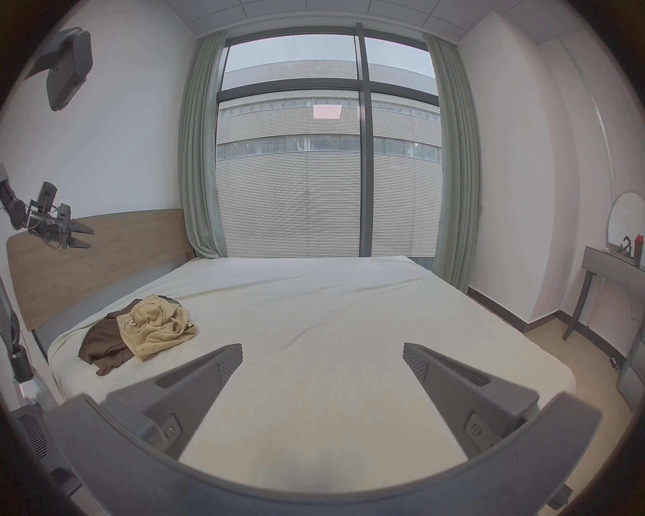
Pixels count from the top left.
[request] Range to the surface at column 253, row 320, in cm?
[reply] 60.9 cm.
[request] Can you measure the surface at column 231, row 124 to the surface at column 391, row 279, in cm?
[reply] 188.7 cm.
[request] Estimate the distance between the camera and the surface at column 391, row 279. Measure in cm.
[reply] 97.0 cm.
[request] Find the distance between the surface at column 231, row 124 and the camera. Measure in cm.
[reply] 126.8 cm.
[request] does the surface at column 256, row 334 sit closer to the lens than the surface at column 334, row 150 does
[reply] Yes.
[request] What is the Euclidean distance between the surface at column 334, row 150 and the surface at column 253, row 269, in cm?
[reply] 121.7 cm.
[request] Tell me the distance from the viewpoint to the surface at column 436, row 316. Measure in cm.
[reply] 60.3 cm.
